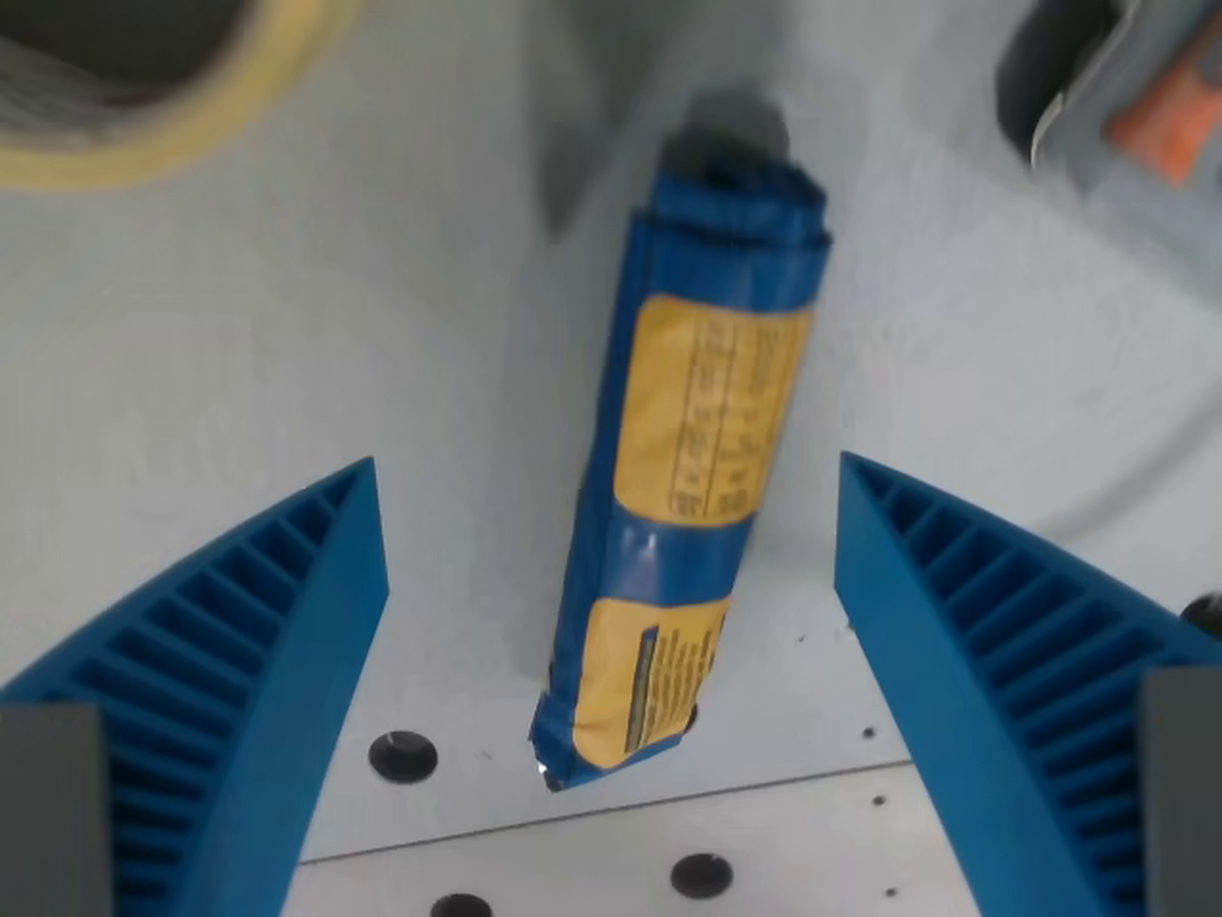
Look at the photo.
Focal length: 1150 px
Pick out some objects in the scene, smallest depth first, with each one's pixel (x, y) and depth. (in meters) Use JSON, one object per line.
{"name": "yellow tape roll", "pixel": [273, 42], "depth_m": 0.178}
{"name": "blue wrapped snack bar", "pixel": [724, 264], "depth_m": 0.216}

